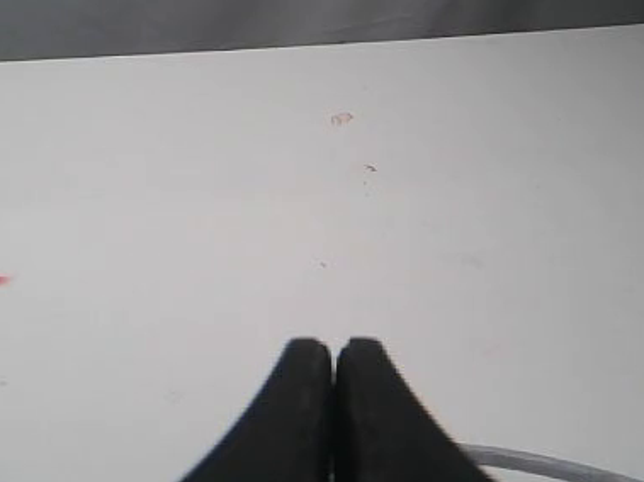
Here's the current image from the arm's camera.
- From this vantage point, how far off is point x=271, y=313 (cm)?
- 40.6 cm
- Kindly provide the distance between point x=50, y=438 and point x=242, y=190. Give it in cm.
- 19.5 cm
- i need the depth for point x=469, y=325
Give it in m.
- 0.394 m
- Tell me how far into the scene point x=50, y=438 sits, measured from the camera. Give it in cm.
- 34.8 cm
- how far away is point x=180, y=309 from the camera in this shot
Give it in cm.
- 41.0 cm
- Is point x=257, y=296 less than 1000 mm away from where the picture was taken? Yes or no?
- yes
